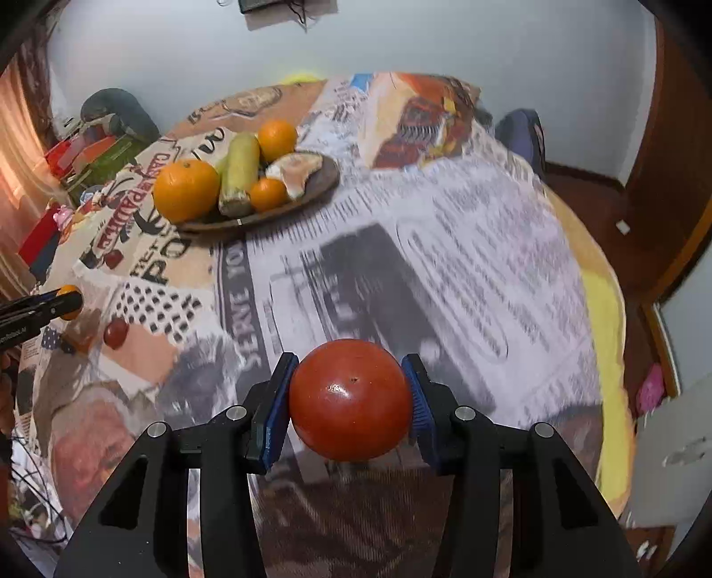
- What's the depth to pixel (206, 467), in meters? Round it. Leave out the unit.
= 0.05
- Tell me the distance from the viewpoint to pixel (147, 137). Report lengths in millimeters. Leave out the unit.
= 1064
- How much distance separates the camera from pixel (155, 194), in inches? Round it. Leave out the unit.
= 8
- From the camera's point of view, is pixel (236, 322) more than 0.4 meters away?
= No
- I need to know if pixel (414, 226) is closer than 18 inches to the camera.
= Yes
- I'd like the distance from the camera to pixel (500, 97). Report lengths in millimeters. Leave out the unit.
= 942
